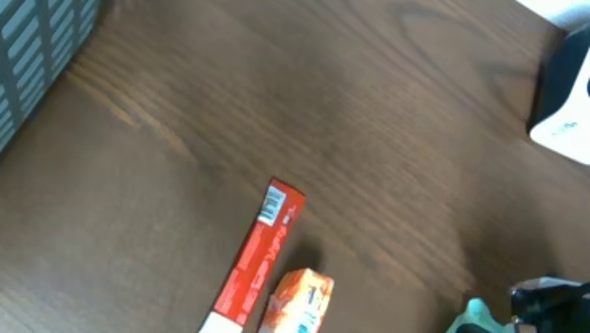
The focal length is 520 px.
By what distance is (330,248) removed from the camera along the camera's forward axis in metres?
0.462

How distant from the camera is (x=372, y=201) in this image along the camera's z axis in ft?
1.598

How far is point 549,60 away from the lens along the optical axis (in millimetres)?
600

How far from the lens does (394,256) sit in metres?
0.481

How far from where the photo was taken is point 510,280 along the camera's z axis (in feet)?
1.683

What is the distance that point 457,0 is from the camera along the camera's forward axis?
0.583 m

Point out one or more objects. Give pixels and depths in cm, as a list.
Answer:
- grey basket (18, 55): 27.4 cm

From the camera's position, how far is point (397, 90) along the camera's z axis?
52.8 cm

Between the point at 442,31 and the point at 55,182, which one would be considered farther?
the point at 442,31

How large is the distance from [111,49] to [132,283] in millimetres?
204

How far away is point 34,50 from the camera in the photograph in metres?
0.298

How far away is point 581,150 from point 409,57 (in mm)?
189

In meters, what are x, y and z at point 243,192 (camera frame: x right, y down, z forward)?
(-0.046, 0.022, 0.449)

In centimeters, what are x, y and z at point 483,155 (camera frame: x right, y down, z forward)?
(17.9, -1.1, 54.0)

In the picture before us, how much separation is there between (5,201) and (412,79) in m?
0.391

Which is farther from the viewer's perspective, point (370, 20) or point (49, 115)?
point (370, 20)

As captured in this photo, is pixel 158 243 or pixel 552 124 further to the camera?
pixel 552 124

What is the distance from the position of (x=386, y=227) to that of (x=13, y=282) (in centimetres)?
31.7
